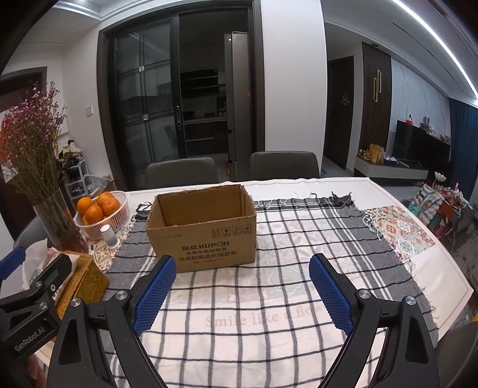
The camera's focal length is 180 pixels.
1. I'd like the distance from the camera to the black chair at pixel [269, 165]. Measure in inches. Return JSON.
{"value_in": 35.1}
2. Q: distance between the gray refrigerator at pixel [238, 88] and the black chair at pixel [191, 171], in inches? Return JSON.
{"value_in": 45.8}
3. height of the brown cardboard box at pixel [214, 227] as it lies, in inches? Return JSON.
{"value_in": 5.8}
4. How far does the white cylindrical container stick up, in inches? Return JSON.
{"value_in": 2.7}
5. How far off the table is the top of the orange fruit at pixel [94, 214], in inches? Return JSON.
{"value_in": 4.5}
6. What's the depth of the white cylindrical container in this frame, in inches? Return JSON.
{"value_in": 18.4}
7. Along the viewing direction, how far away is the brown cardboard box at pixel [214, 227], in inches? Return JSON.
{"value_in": 14.2}
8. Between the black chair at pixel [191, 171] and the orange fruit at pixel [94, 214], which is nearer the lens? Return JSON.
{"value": "orange fruit"}
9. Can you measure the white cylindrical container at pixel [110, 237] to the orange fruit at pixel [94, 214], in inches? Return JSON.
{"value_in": 4.1}
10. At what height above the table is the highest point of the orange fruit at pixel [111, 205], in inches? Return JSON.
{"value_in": 4.3}
